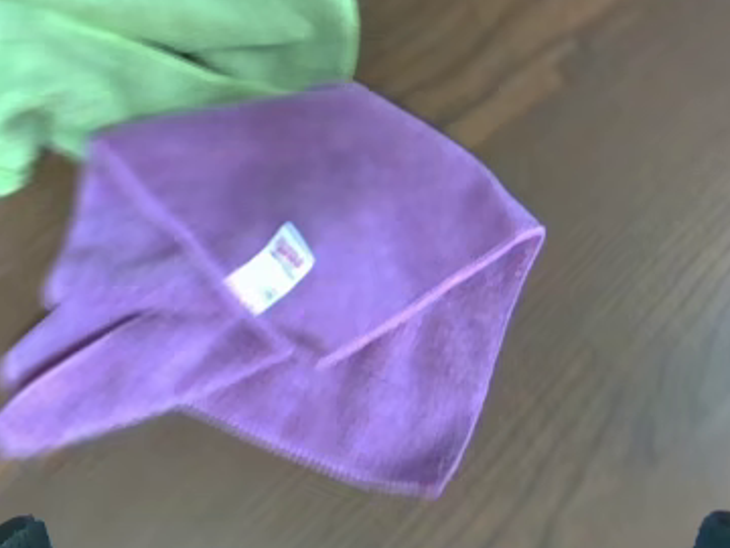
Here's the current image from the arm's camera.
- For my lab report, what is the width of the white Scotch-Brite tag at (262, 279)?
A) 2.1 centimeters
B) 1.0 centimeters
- A
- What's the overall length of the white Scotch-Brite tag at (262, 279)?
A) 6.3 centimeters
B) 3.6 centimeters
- B
